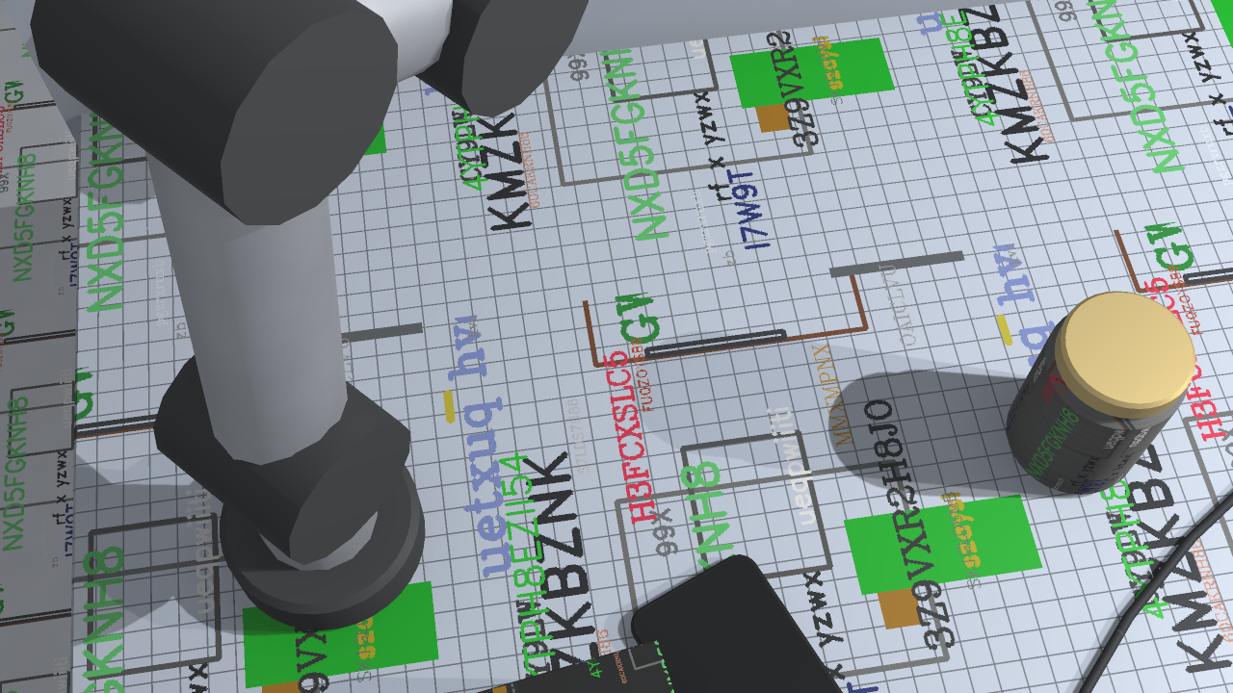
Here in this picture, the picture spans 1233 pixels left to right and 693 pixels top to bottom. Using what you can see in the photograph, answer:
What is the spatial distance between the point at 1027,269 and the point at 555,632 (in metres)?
0.360

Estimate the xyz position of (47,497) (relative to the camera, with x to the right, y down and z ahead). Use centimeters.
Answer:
(-61.2, 16.2, 159.2)

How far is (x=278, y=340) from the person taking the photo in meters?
0.579

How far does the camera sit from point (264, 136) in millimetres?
461

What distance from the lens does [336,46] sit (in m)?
0.466

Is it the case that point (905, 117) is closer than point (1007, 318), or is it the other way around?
point (1007, 318)

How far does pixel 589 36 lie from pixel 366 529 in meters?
0.370

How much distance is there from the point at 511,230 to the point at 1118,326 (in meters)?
0.360

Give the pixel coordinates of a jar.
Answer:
(1100, 392)

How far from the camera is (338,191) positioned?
3.011 ft

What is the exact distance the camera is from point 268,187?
48.0 cm

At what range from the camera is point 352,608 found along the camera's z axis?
763 millimetres

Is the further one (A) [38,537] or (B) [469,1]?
(A) [38,537]

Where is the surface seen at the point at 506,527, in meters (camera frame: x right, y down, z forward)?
(-0.061, 0.100, 0.814)

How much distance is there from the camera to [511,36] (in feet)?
1.883

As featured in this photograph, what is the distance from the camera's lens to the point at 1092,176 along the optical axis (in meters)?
0.927

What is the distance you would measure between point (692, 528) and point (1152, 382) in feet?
0.826

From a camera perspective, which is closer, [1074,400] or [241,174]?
[241,174]
